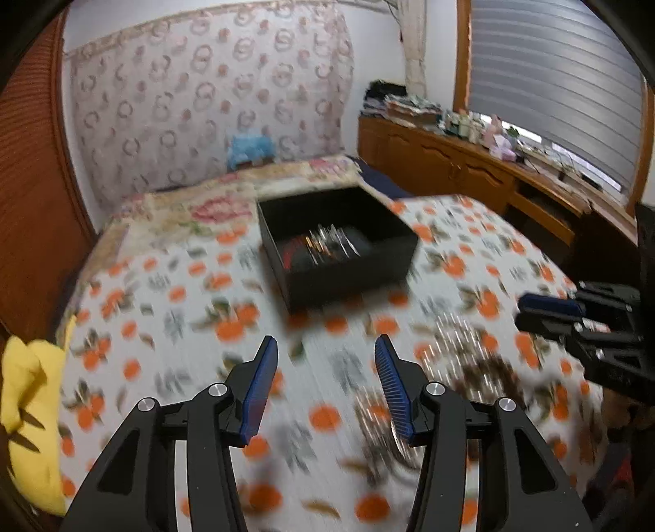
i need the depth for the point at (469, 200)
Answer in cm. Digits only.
42.8

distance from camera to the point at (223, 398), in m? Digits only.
0.069

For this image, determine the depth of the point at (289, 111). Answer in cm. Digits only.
169.3

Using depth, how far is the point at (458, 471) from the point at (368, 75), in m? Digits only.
2.488

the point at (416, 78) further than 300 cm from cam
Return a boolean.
False

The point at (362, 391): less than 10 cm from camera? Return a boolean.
False

